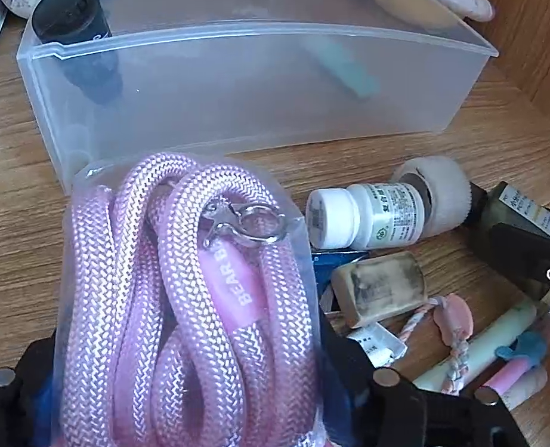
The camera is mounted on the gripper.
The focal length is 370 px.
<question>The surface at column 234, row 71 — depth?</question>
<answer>13.7 cm</answer>
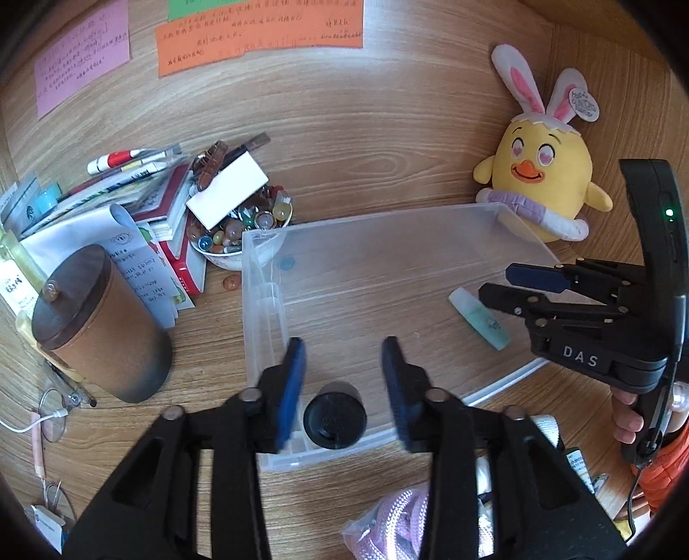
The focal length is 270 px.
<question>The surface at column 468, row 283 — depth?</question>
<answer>26.0 cm</answer>
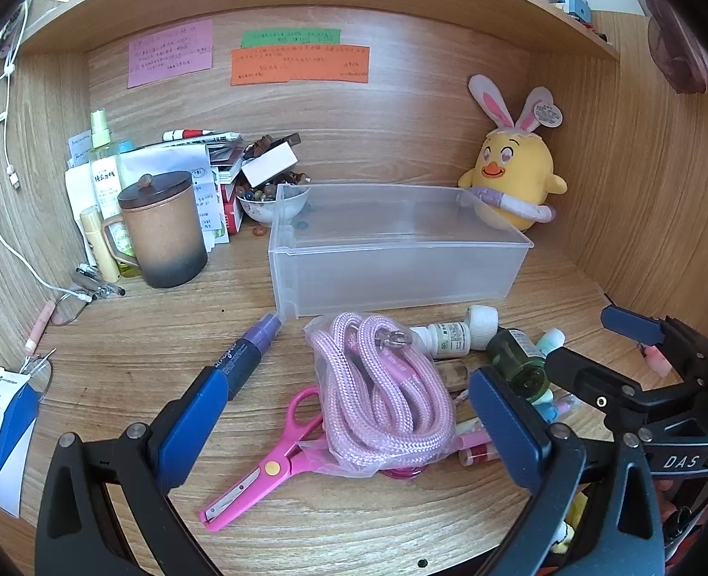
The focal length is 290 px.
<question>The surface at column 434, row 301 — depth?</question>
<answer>28.7 cm</answer>
